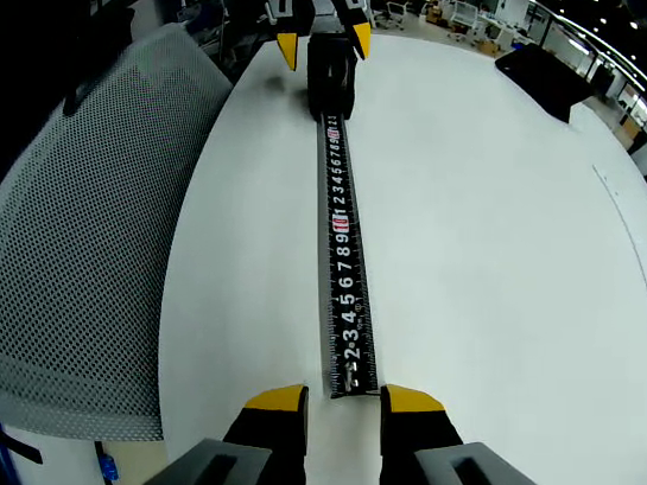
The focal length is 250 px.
Checking: how far is the blade at pixel x=344, y=234 from my camera right now?

about 16.4 centimetres

Could you check if point x=490, y=431 is closer to the camera than 5.1 centimetres? (Y/N)

N

How far away from the viewer does point x=324, y=161 sit?

about 19.5 centimetres

Looking at this photo, what's the depth of point x=173, y=308?

about 14.9 centimetres

Tell me the distance from the viewpoint to point x=175, y=218.

about 20.4 centimetres

Determine whether point x=173, y=365 is positioned farther from the camera than point x=386, y=141. (Y/N)

N

What distance is point x=384, y=319 from the camera at?

about 14.0 centimetres

Compute the norm of the vector from point x=175, y=218 to the blade at pixel x=344, y=234.

about 15.8 centimetres

